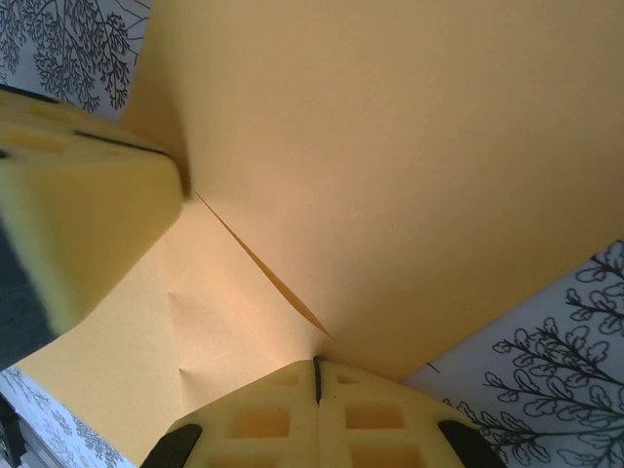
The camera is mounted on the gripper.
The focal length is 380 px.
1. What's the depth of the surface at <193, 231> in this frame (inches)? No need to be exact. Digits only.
4
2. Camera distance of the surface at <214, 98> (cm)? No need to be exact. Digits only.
8
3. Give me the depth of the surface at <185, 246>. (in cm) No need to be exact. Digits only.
11
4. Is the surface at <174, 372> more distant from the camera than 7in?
No
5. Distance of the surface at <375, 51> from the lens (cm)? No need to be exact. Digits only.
6
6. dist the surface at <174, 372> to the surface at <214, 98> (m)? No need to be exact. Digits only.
0.09
